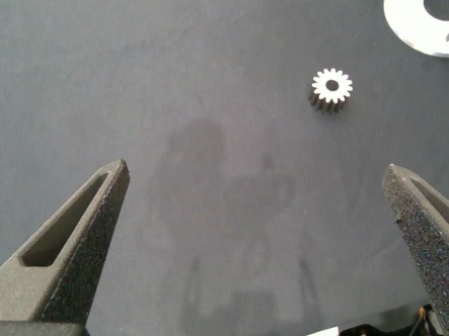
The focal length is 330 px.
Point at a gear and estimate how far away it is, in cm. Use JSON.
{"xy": [331, 86], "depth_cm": 36.5}
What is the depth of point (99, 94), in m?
0.390
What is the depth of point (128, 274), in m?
0.332
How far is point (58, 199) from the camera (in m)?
0.356
